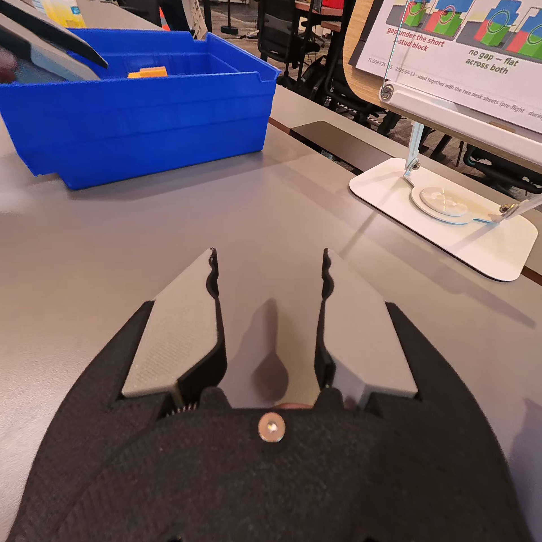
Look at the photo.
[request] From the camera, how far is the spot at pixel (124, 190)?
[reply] 27.4 centimetres.
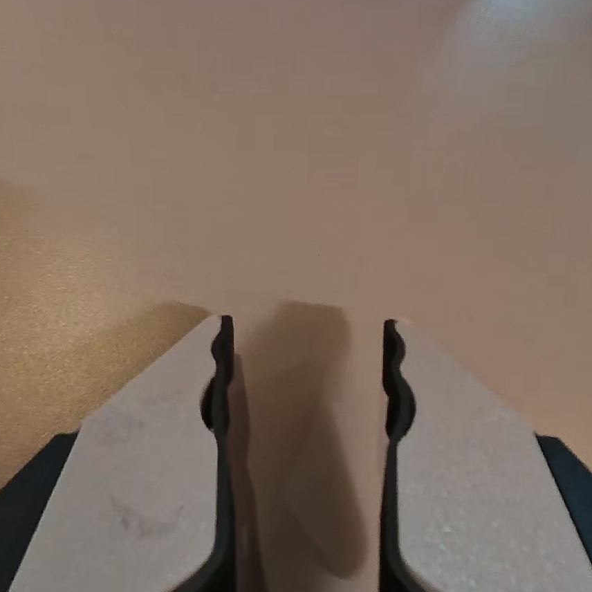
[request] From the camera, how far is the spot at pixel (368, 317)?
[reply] 17.8 centimetres.
